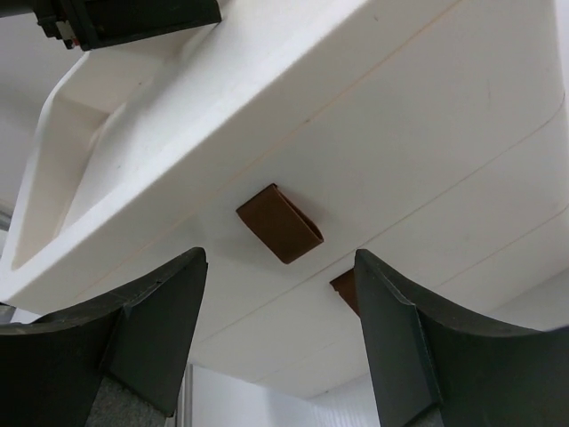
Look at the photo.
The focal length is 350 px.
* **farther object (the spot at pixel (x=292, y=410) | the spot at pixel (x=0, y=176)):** the spot at pixel (x=0, y=176)
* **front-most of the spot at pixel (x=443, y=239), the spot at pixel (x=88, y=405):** the spot at pixel (x=88, y=405)
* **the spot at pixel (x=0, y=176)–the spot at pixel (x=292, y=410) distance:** 62.1cm
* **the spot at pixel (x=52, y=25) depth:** 18.6cm
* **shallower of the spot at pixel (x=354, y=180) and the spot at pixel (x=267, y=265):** the spot at pixel (x=354, y=180)
